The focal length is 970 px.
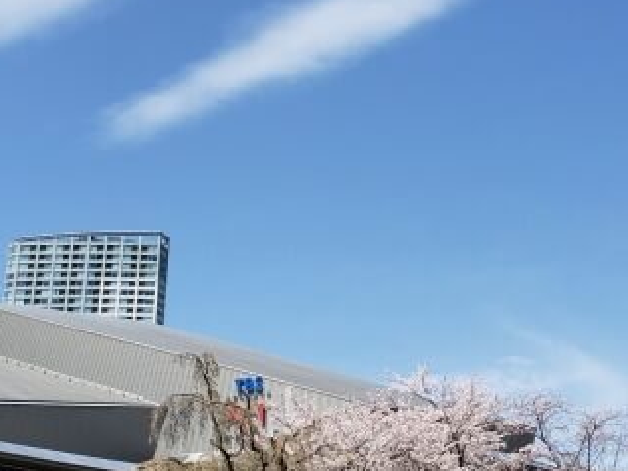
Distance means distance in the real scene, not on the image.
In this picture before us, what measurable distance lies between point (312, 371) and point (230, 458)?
4355 cm

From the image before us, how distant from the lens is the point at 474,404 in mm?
47520

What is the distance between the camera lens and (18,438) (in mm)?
38086

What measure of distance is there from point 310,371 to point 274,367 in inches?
274

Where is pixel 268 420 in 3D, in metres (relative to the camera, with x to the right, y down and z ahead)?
(-2.28, 9.38, 48.91)

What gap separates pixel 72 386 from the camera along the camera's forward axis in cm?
4911

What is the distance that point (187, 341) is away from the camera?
67.2 m

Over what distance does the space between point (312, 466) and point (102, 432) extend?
41.2ft

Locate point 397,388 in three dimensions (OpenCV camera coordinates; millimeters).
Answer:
(4406, 8108, 50649)

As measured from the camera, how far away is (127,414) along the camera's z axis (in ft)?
141

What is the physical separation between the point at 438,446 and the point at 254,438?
1780 cm

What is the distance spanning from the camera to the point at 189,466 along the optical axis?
2882 centimetres

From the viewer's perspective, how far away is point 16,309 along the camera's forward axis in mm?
58673

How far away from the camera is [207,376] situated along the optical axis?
27.4 metres

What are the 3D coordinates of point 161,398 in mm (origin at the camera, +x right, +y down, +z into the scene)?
(-7917, 8545, 50840)

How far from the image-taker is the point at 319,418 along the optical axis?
37263 millimetres
